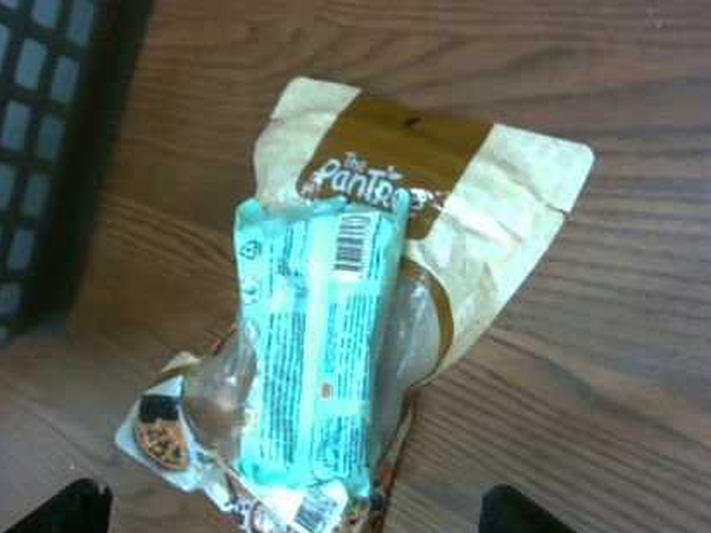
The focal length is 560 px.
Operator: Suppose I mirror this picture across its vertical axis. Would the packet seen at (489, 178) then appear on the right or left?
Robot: Left.
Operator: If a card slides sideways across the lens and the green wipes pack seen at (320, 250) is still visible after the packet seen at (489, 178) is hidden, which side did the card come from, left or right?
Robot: Right.
